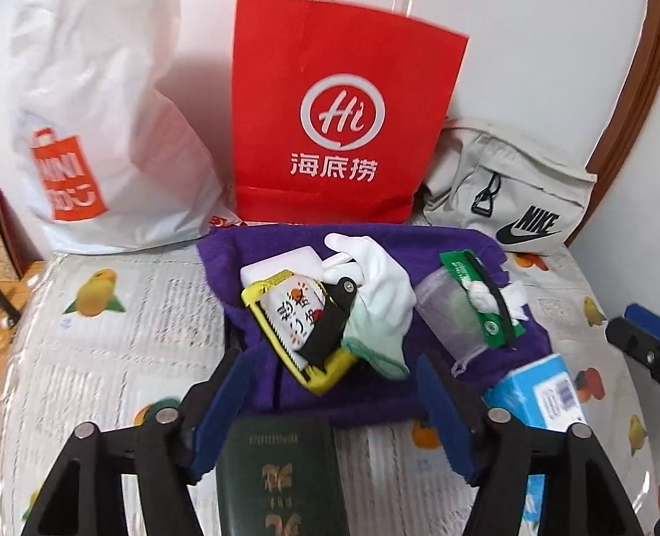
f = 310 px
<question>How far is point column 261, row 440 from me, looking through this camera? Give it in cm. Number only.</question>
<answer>16.5</answer>
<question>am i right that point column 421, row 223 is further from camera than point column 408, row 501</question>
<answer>yes</answer>
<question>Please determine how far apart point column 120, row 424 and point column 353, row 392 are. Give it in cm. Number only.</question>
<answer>21.3</answer>
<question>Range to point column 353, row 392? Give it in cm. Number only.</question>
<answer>25.0</answer>
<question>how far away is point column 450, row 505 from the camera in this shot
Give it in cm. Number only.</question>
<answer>19.4</answer>
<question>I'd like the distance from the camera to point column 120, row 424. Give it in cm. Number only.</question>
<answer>19.4</answer>
